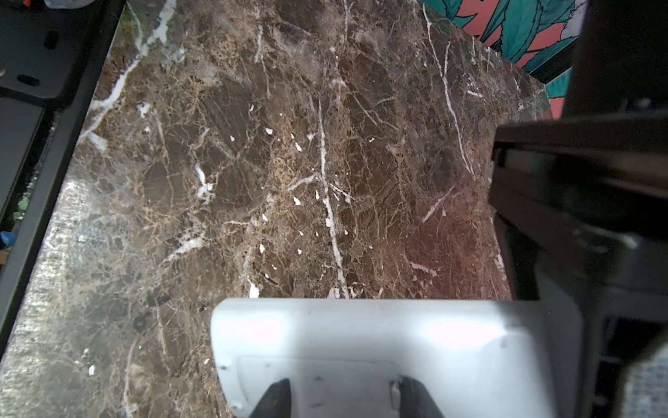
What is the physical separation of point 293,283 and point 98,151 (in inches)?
6.70

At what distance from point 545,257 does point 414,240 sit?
0.266 metres

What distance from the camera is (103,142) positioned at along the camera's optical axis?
221 millimetres

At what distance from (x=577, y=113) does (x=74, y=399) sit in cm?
26.7

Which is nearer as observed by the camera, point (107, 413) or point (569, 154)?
point (569, 154)

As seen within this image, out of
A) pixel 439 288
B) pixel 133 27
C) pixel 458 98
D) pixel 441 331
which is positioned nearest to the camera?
pixel 441 331

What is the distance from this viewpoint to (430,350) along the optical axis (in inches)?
3.36

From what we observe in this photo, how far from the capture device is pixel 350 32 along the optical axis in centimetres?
39.1

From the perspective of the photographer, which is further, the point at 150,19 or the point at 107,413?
the point at 150,19

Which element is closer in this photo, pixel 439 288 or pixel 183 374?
pixel 183 374

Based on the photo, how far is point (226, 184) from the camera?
252 millimetres

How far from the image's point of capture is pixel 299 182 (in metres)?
0.285

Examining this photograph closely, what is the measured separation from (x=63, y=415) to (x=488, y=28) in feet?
2.568

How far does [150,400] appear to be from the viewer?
0.182 m

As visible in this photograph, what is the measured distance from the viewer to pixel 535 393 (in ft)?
0.263

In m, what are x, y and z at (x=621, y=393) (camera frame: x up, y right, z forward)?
(-0.039, 0.066, 0.061)

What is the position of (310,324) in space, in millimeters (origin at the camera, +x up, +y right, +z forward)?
(-38, -8, 99)

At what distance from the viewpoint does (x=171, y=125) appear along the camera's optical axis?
0.248 metres

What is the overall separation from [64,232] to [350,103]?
0.282 meters

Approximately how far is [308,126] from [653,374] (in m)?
0.291

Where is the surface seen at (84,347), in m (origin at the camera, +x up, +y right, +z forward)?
(-0.081, -0.154, 0.178)

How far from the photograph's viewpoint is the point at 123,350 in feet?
0.606

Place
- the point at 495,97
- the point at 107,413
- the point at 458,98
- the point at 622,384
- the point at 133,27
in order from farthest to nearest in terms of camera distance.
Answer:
the point at 495,97
the point at 458,98
the point at 133,27
the point at 107,413
the point at 622,384
